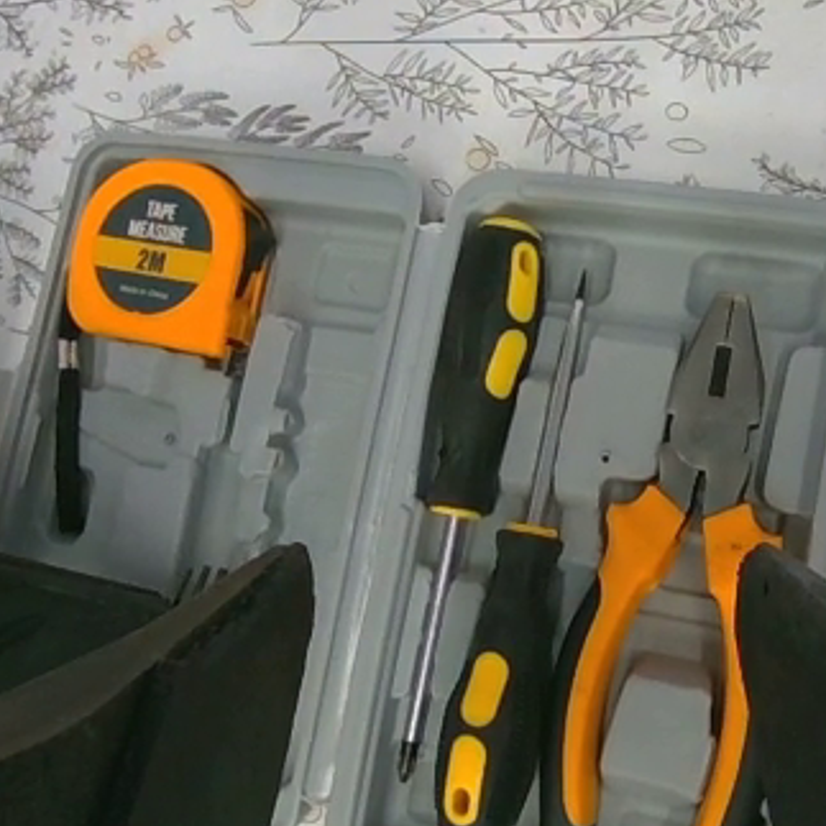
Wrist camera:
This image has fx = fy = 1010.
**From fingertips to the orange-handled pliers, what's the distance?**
4.9 in

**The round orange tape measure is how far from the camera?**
11.8 in

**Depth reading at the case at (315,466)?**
11.8 in

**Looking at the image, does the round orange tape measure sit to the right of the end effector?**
no

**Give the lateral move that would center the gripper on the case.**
left 2.5 in

